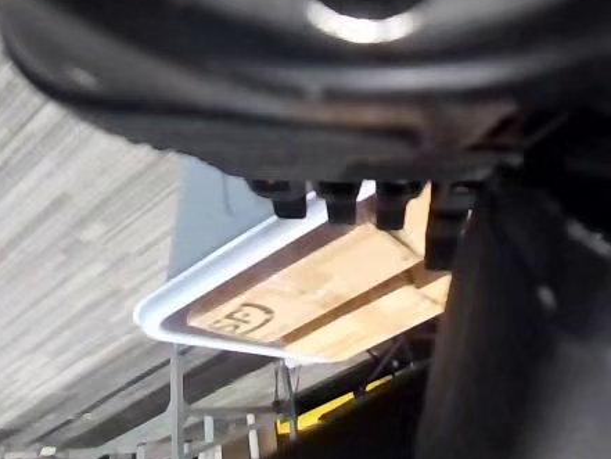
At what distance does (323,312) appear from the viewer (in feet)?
1.766

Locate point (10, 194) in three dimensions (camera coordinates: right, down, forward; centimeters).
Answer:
(-70.8, -8.0, 111.2)

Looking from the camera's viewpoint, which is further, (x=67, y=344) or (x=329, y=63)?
(x=67, y=344)

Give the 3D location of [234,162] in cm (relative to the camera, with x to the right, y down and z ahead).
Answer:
(-1.1, -1.1, 7.1)

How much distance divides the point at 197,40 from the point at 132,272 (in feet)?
5.259

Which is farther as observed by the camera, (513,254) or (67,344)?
(67,344)

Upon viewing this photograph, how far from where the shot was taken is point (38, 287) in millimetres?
1509

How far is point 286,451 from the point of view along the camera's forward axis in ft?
0.270

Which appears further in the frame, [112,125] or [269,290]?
[269,290]

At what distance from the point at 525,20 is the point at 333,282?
17.26 inches

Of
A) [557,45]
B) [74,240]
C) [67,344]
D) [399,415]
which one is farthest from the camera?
[67,344]

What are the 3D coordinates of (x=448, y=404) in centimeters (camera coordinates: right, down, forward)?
(2.1, 2.6, 5.7)

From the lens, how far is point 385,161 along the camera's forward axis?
0.207ft

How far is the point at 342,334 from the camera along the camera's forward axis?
590 mm

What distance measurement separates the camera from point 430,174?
6.7 cm

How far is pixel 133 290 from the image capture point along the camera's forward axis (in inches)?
64.74

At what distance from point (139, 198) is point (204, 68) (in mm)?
1235

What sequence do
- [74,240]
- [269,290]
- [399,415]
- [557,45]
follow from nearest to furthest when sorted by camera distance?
[557,45]
[399,415]
[269,290]
[74,240]

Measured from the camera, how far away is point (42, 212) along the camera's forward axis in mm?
1188

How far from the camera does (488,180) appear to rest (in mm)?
53

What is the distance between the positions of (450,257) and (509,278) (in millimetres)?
67

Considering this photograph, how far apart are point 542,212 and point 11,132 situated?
1.128 m

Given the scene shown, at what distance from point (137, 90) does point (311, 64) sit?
2.1cm
